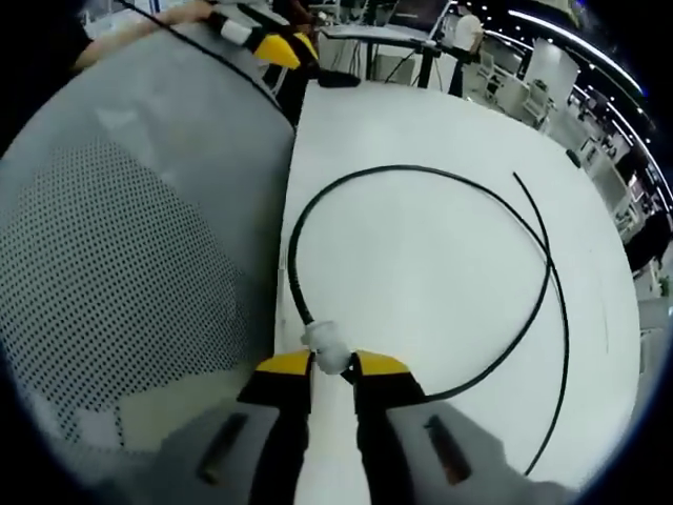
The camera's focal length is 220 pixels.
* **the spot at pixel column 288, row 205 observed depth:** 0.232 meters.
* **camera-to-spot at pixel column 263, row 188 distance:** 0.236 meters.
* **the spot at pixel column 324, row 170 or the spot at pixel column 485, row 357 in front:** The spot at pixel column 485, row 357.
* **deeper of the spot at pixel column 459, row 108 and the spot at pixel column 333, row 223:** The spot at pixel column 459, row 108.
* **the spot at pixel column 263, row 188 to the spot at pixel column 398, row 126 straight line:** 0.252 meters.
* **depth of the spot at pixel column 398, row 126:** 0.323 meters.
